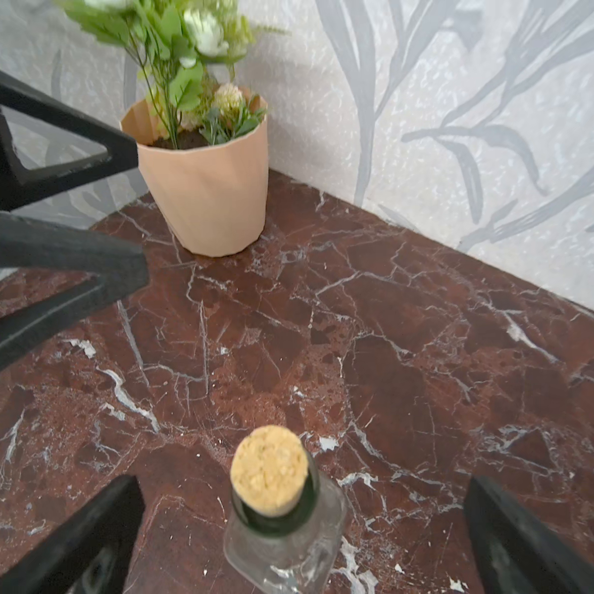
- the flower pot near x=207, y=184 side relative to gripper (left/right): left
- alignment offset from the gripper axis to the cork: left: 1.0 centimeters; up: 0.2 centimeters
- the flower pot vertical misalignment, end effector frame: up: 1.9 centimeters
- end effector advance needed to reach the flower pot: 38.5 centimeters
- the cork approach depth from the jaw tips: 0.7 centimeters
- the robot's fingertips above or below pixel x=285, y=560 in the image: above
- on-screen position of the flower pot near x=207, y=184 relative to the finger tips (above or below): above
